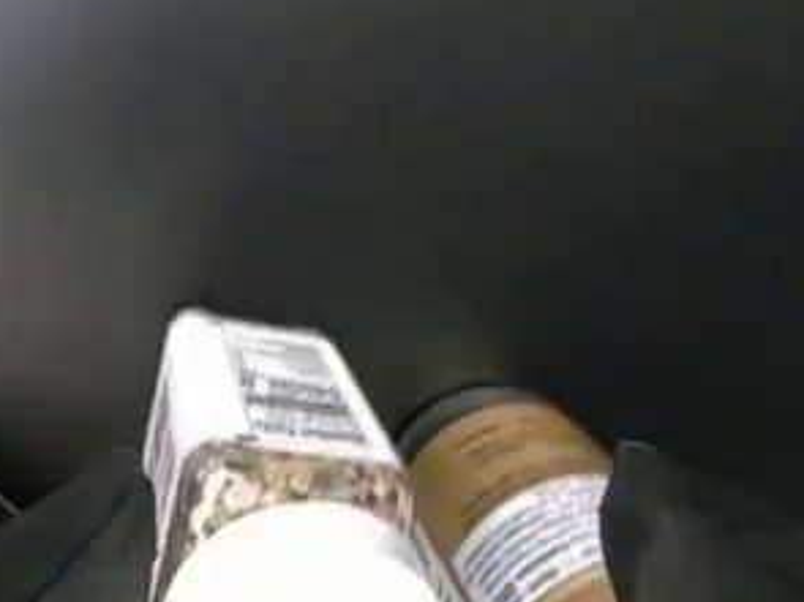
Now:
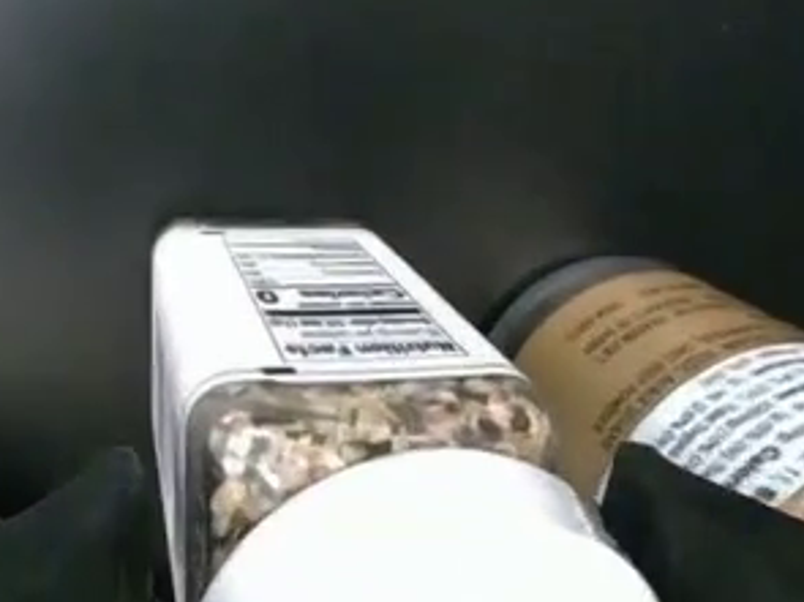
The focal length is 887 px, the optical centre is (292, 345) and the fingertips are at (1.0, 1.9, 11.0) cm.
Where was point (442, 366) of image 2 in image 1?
[352, 452]
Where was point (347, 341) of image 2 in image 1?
[294, 425]
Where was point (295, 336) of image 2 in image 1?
[262, 415]
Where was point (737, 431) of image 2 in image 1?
[546, 531]
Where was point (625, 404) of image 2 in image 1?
[483, 499]
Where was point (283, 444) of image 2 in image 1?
[242, 484]
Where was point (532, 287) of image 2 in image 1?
[446, 400]
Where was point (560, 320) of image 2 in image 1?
[456, 429]
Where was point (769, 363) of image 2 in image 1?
[582, 486]
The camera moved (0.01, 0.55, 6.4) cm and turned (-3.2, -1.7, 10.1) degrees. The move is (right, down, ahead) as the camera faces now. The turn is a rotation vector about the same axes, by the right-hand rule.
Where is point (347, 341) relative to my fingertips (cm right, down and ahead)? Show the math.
Same point in image 1: (294, 425)
Lens distortion: small
With the camera's turn undone = (294, 425) rotated by (3.2, 1.7, -10.1) degrees = (330, 372)
Parallax in y = 372 - 341 = 31 px
Pixels from centre = 372 - 345 = 27 px
Depth = (focal length * move down - pixels from centre * move ahead) / parallax = (887 * 0.55 - 27 * 6.4) / 31 = (487.85 - 172.8) / 31 = 315.05 / 31 = 10.2 cm
Right of the camera = (x - centre x) * depth / focal length = (347 - 292) * 10.2 / 887 = 0.6 cm
Down from the camera = (y - centre y) * depth / focal length = (341 - 345) * 10.2 / 887 = 0.0 cm
Offset = (right, down, depth) - fingertips = (0.6, 0.0, 10.2) - (1.0, 1.9, 11.0) = (-0.4, -1.9, -0.8) cm
Is that point where the fingertips would close? no
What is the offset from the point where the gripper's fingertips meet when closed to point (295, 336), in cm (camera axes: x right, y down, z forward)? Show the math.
Same point in image 1: (262, 415)
Lens distortion: small
With the camera's turn undone = (262, 415) rotated by (3.2, 1.7, -10.1) degrees = (297, 367)
Parallax in y = 367 - 336 = 31 px
Pixels from centre = 367 - 345 = 22 px
Depth = (focal length * move down - pixels from centre * move ahead) / parallax = (887 * 0.55 - 22 * 6.4) / 31 = (487.85 - 140.8) / 31 = 347.05 / 31 = 11.2 cm
Right of the camera = (x - centre x) * depth / focal length = (295 - 292) * 11.2 / 887 = 0.0 cm
Down from the camera = (y - centre y) * depth / focal length = (336 - 345) * 11.2 / 887 = -0.1 cm
Offset = (right, down, depth) - fingertips = (0.0, -0.1, 11.2) - (1.0, 1.9, 11.0) = (-1.0, -2.0, 0.2) cm
Is that point where the fingertips would close? no
